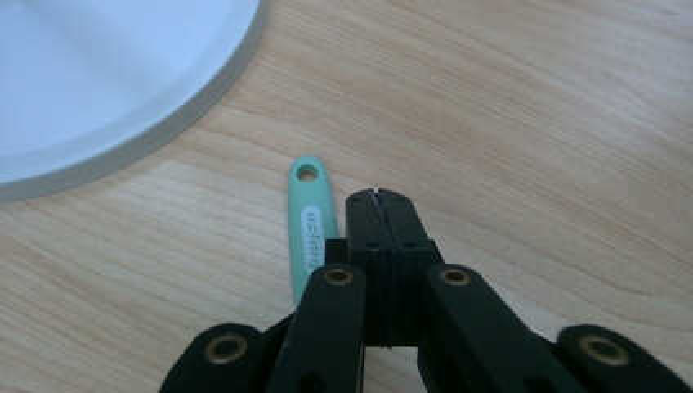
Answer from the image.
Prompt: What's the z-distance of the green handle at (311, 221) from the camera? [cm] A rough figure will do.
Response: 12cm.

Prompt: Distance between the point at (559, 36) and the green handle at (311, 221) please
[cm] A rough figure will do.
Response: 15cm.

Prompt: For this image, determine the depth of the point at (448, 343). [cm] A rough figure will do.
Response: 6cm.

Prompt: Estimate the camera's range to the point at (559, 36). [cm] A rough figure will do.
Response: 17cm.

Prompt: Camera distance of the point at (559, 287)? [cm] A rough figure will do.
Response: 13cm.

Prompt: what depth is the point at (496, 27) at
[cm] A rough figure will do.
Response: 17cm.

